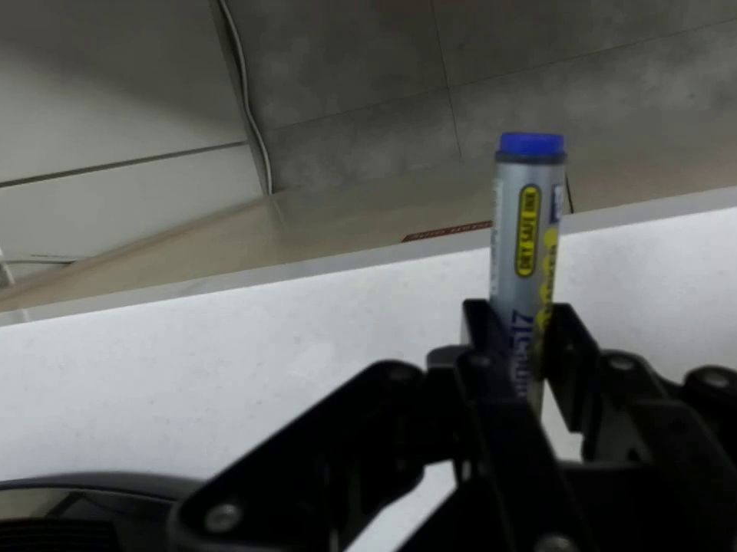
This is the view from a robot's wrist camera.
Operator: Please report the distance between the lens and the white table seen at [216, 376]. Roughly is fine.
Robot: about 34cm
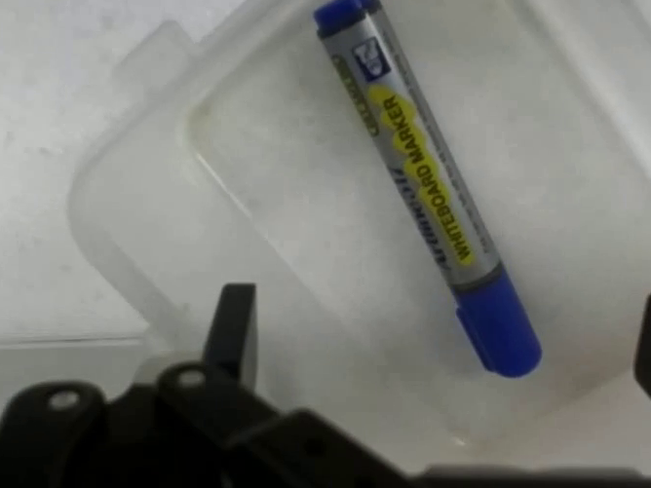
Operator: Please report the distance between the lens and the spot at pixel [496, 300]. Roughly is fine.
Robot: about 22cm
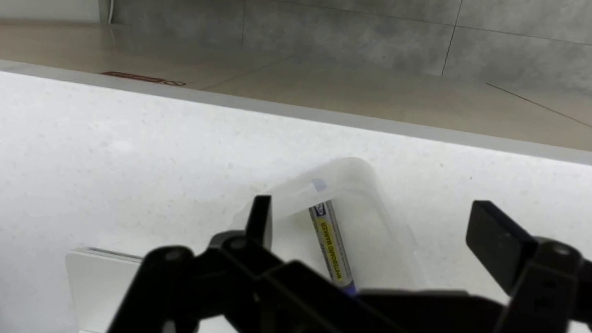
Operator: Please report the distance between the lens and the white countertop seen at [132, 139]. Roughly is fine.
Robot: about 31cm
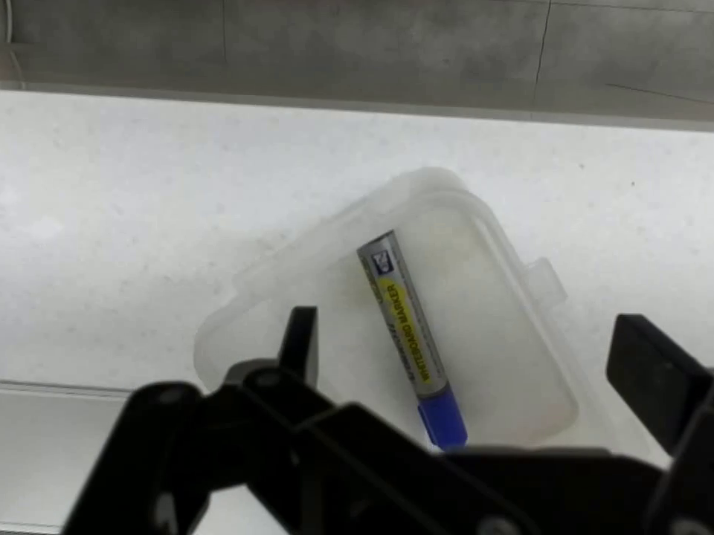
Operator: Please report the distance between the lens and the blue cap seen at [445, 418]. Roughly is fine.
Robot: about 27cm
